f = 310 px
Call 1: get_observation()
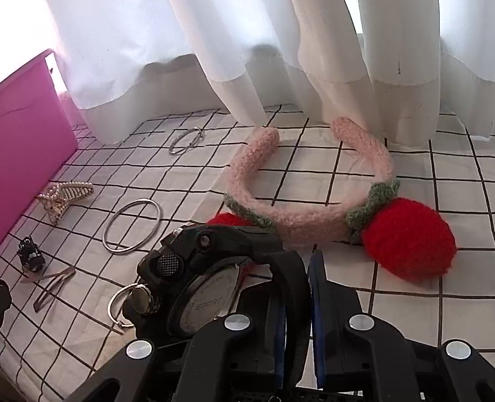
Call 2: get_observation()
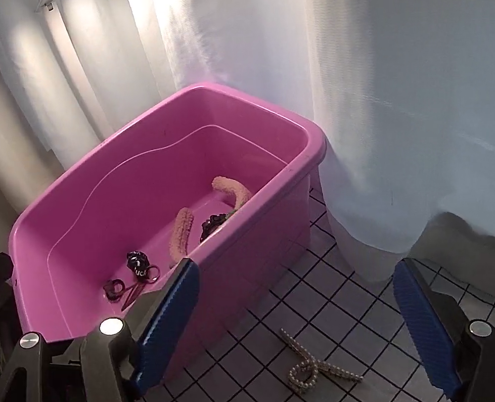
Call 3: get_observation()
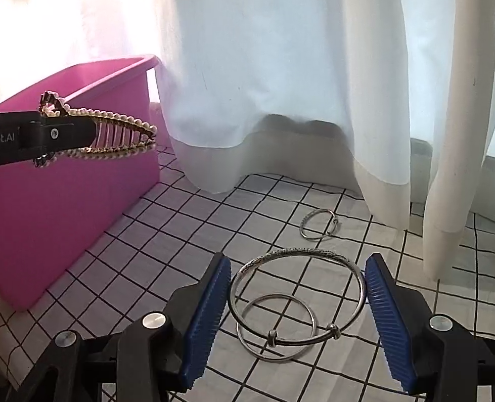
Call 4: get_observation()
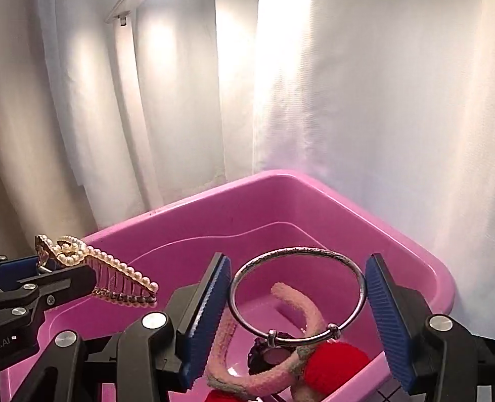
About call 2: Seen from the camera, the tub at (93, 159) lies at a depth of 37.8 cm.
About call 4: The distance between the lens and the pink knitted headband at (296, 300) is 35.4 cm.
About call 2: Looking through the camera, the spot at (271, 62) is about 38.2 cm away.
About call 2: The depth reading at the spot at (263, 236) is 30.7 cm.
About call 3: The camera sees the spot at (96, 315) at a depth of 29.1 cm.
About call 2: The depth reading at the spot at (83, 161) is 37.1 cm.
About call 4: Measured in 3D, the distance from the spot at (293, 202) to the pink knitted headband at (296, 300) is 11.8 cm.
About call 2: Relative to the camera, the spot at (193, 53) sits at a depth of 37.9 cm.
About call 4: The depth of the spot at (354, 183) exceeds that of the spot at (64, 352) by 27.1 cm.
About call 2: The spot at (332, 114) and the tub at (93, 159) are 30.6 cm apart.
